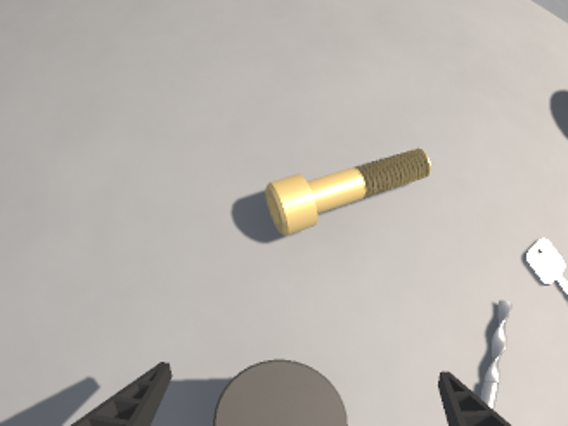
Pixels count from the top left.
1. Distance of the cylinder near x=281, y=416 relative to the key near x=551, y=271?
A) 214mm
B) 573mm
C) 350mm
A) 214mm
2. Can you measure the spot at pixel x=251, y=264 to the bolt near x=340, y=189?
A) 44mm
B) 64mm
B) 64mm
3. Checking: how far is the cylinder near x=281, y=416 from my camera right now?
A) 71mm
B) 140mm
B) 140mm
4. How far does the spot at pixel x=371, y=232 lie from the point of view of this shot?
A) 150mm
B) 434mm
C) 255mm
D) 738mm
C) 255mm
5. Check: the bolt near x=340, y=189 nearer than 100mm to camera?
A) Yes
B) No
B) No
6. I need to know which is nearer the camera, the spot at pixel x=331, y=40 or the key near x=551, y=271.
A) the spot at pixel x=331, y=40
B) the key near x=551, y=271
B) the key near x=551, y=271
